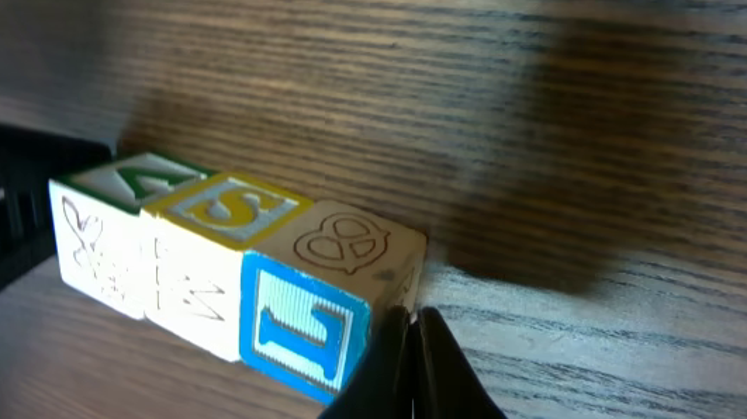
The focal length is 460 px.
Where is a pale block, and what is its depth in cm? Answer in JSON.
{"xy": [97, 196], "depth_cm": 10.8}
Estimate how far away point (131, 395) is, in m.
0.185
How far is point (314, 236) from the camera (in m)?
0.101
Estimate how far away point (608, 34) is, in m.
0.083
